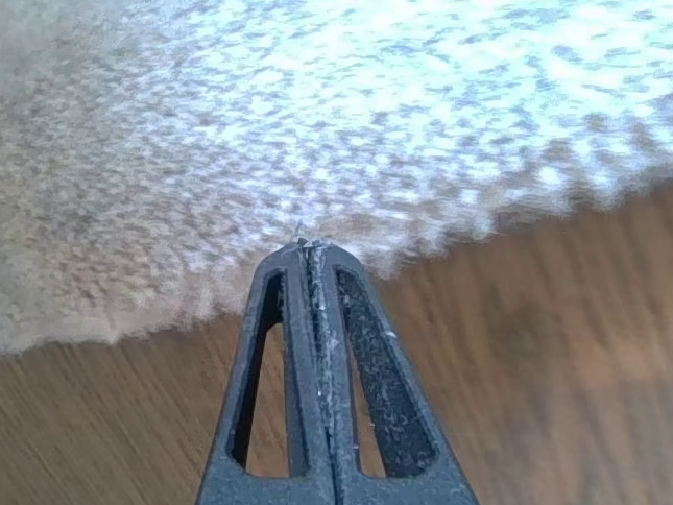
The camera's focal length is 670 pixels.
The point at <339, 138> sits 16.5 centimetres from the camera.
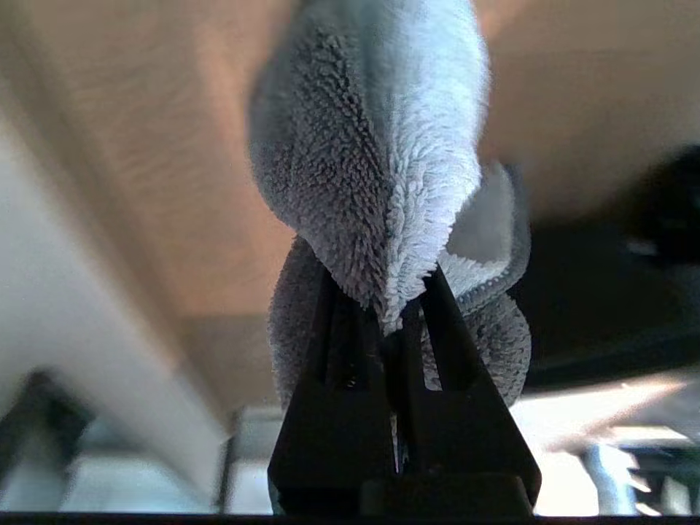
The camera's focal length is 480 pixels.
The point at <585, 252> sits 43.3 centimetres from the camera.
